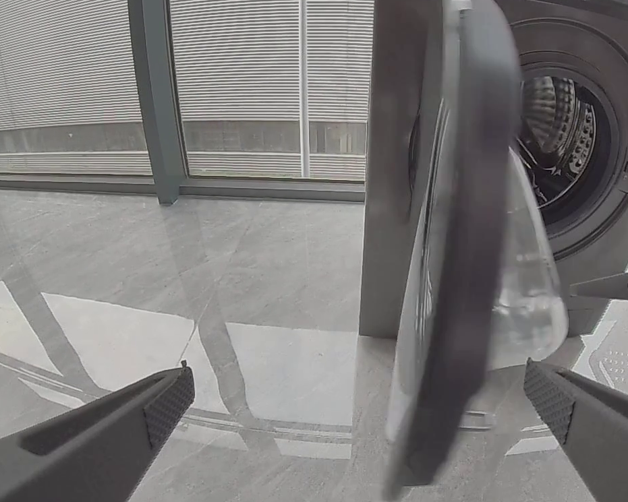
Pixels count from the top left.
Which is at less depth: pixel <273, 59> or pixel <67, 195>?
Answer:
pixel <273, 59>
Is pixel <272, 476> less than 30 centimetres out from the lens? Write 1 for yes and 0 for no.
Answer:
0
Depth of pixel <243, 322> from the viewer? (in centimetres)
Answer:
roughly 85.2 centimetres
